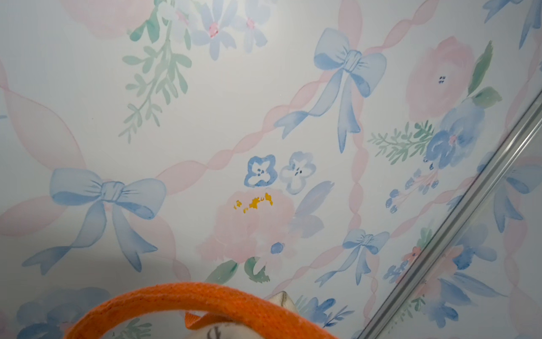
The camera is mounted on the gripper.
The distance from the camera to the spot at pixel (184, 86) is 35.6 centimeters.
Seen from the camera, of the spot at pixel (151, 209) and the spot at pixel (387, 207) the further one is the spot at pixel (387, 207).
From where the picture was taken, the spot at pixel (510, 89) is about 69.0 centimeters away.
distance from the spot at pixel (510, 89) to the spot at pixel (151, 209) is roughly 76.2 centimeters
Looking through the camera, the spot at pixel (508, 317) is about 69.1 centimeters away.
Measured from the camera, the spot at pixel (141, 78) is 32.6 centimeters away.
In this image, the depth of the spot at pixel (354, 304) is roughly 77.3 centimeters.
